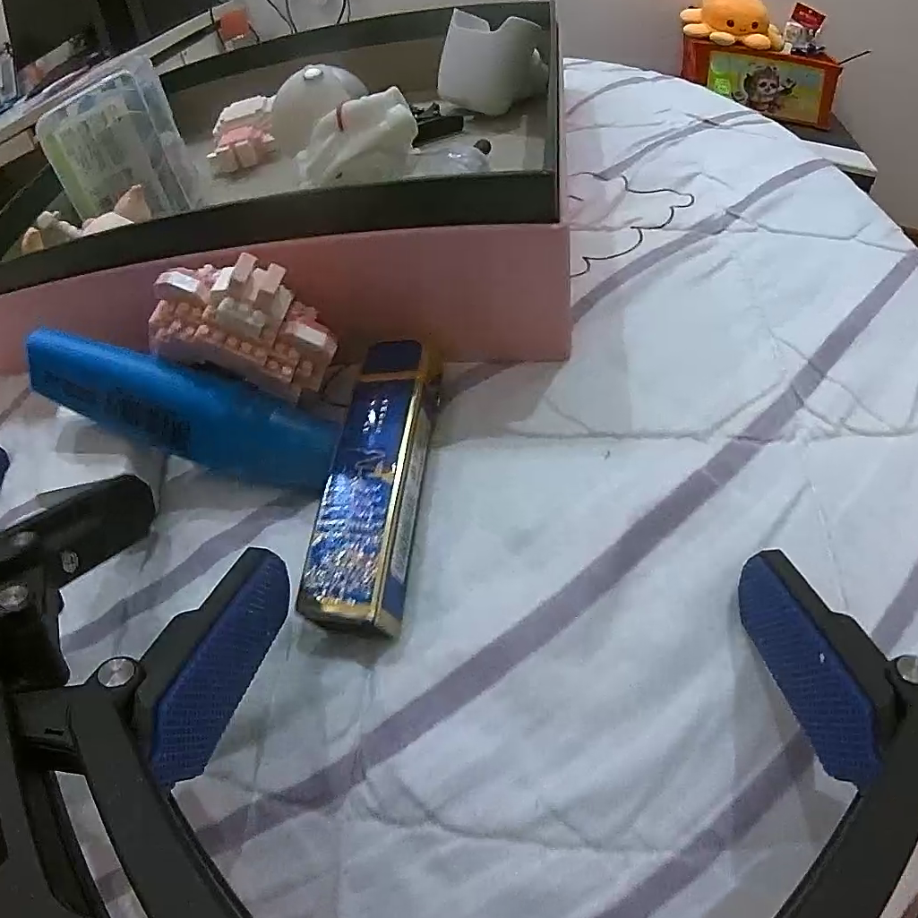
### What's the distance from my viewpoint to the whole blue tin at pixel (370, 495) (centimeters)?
Approx. 12.2cm

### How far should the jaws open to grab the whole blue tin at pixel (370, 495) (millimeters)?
Approx. 22mm

